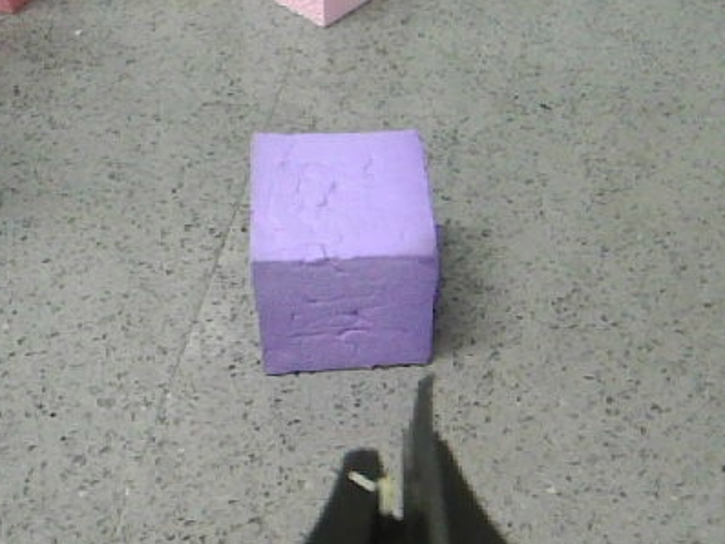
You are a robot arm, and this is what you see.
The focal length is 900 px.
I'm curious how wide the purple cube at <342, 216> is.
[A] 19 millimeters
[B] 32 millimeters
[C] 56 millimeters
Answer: C
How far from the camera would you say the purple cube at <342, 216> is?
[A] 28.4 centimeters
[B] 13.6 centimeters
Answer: A
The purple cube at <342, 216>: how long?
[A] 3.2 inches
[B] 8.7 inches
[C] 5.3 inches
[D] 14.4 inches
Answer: A
